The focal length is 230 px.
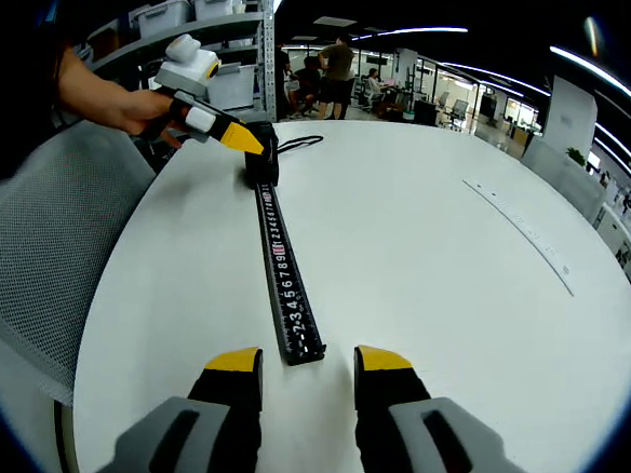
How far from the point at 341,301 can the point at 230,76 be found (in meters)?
1.274

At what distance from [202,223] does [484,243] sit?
34.5 cm

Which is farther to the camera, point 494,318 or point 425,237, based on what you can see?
point 425,237

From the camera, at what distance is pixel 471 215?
10.78 inches

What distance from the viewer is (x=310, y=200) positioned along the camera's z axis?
28.2 cm

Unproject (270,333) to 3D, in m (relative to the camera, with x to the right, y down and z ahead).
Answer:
(-0.032, 0.068, 0.149)

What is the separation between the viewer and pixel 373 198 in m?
0.292

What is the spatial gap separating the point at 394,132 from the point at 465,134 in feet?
1.597

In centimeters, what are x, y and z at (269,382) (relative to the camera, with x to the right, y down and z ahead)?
(-2.9, 9.3, 12.2)

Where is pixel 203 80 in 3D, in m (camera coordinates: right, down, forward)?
(-0.143, -0.203, 0.218)

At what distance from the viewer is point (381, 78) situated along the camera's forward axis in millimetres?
4513

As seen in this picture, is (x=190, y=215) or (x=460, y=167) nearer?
(x=190, y=215)

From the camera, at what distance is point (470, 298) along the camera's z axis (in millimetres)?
170

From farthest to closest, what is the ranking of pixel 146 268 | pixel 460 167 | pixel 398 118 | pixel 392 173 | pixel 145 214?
pixel 398 118
pixel 460 167
pixel 392 173
pixel 145 214
pixel 146 268

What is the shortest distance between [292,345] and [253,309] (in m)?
0.049

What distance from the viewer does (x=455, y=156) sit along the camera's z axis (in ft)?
1.588

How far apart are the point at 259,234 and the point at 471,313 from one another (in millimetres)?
219

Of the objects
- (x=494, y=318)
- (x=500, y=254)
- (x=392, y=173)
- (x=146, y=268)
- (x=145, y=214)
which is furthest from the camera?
(x=392, y=173)

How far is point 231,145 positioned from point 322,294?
18.3 cm

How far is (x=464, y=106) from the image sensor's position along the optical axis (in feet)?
13.274

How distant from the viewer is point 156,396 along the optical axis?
9.8 centimetres

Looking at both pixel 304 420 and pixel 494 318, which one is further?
pixel 494 318

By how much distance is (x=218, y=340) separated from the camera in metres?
0.141
